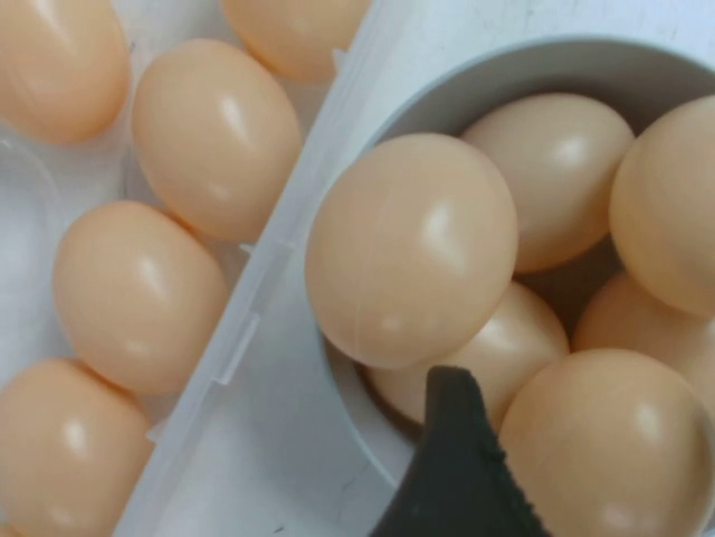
[INFO] range to the egg located at column 411, row 247: 13 cm
[INFO] range to the spot at pixel column 336, row 298: 14 cm
[INFO] range to the spot at pixel column 137, row 328: 18 cm
